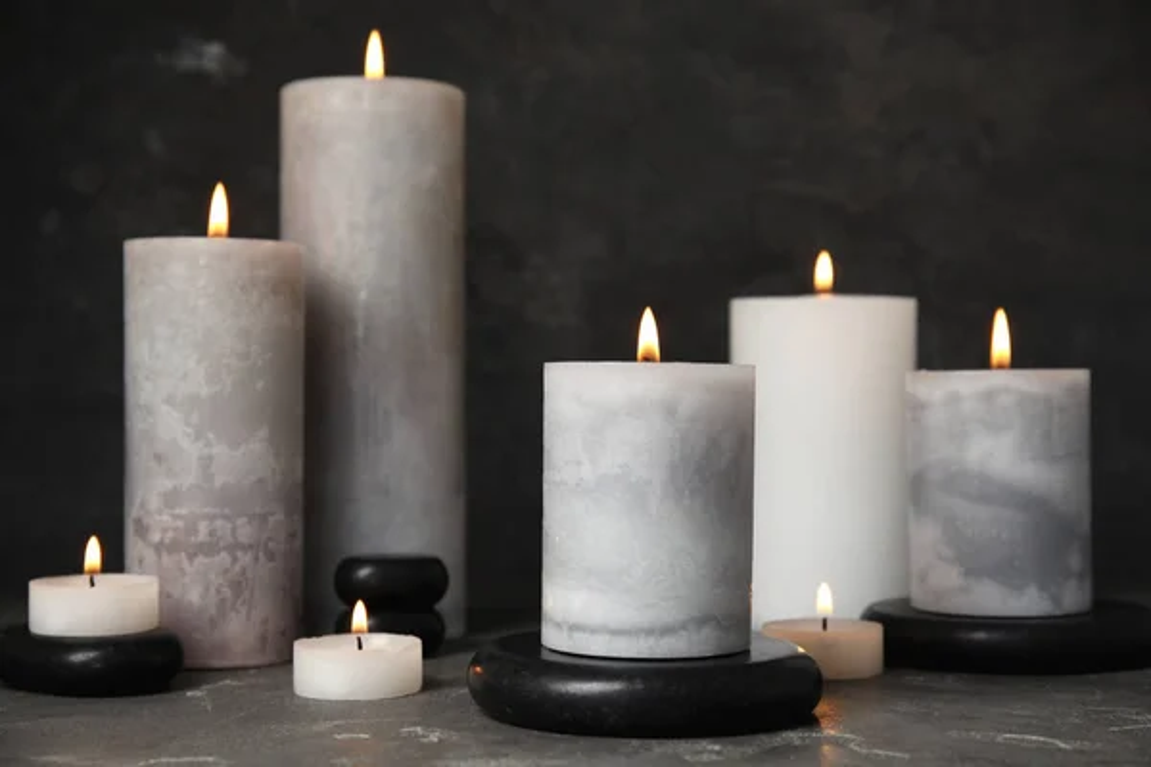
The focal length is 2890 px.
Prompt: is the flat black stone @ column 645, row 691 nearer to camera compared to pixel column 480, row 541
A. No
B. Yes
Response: B. Yes

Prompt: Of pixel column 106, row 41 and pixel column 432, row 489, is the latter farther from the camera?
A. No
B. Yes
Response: A. No

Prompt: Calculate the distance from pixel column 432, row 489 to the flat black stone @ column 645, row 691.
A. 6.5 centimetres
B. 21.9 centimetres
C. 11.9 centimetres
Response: B. 21.9 centimetres

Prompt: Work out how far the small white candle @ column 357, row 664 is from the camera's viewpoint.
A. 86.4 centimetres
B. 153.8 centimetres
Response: A. 86.4 centimetres

